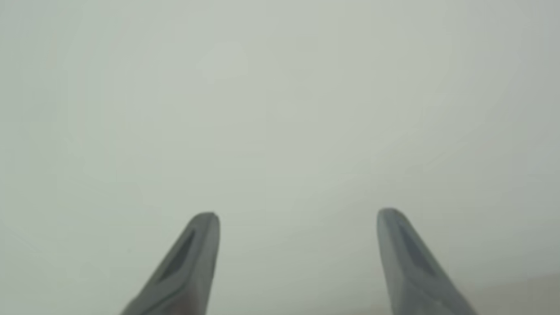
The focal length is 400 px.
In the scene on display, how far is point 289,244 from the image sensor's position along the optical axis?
0.605m

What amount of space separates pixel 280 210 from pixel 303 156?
0.295 feet

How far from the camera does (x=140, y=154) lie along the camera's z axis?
590 mm

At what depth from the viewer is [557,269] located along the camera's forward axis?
1.946 feet

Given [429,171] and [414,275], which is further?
[429,171]

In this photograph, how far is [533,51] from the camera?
1.766ft

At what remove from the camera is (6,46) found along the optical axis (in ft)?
1.869

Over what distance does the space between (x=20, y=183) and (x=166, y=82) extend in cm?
26.6

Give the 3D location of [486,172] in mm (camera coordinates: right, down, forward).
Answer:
(308, 22, 571)

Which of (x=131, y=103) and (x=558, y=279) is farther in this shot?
(x=131, y=103)

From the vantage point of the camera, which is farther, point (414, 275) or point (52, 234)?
point (52, 234)

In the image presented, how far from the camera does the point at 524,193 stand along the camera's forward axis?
0.574 m

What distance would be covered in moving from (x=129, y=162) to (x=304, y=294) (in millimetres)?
331

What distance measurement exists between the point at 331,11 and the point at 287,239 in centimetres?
33.1

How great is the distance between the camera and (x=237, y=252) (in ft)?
2.006

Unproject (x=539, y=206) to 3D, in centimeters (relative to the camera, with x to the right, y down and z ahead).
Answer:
(40.0, 7.4, 57.6)

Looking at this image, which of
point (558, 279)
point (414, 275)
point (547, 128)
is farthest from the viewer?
point (547, 128)

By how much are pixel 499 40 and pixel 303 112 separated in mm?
289

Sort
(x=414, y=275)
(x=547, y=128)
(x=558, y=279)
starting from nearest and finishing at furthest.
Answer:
(x=414, y=275) → (x=558, y=279) → (x=547, y=128)

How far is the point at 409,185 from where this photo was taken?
1.900ft

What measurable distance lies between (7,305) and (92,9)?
0.484 metres

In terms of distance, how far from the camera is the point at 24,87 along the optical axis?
0.579m

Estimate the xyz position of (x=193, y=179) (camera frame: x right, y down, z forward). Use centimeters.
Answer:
(-12.5, 3.4, 59.4)
